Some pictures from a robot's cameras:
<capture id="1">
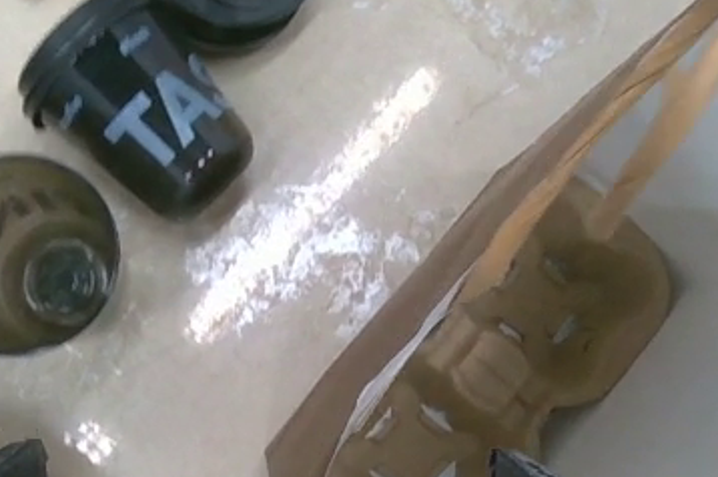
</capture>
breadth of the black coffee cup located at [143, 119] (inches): 3
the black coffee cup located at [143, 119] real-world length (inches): 4
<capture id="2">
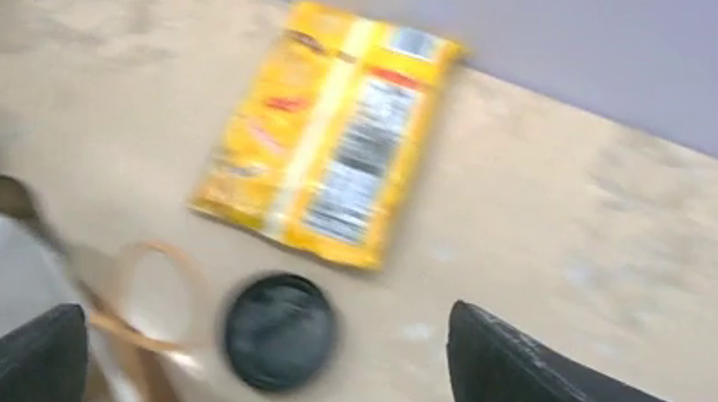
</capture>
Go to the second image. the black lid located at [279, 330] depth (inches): 22
